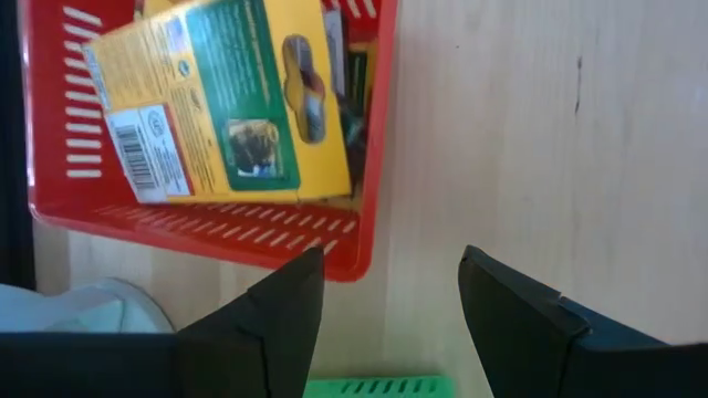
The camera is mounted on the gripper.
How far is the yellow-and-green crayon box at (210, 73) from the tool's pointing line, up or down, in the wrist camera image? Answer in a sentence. According to the wrist camera, the yellow-and-green crayon box sits relative to the claw's center line at 5.5 cm up.
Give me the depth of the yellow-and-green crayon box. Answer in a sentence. Along the camera's viewing axis, the yellow-and-green crayon box is 12.3 cm out.
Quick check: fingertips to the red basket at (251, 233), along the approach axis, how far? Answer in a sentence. The red basket lies ahead of the gripper tips, along the gripper axis, by 3.6 cm.
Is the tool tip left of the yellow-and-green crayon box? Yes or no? No
